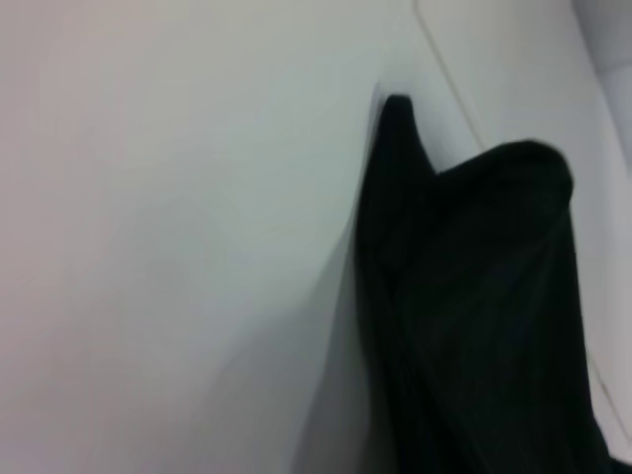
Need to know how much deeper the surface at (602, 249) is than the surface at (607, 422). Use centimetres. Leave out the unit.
15.1
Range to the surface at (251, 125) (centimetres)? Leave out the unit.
19.6
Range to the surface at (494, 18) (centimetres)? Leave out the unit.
47.6
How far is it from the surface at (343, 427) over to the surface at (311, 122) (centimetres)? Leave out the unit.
11.1
